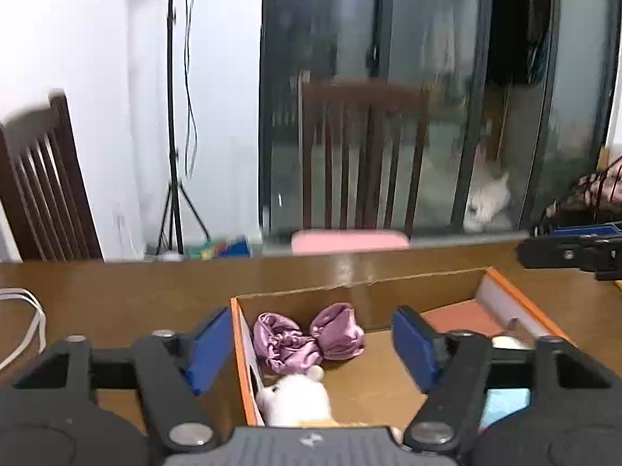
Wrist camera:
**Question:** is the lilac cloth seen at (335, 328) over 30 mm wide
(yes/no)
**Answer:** yes

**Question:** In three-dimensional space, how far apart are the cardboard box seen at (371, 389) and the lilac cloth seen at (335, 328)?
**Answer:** about 77 mm

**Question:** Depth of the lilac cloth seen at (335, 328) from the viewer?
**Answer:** about 421 mm

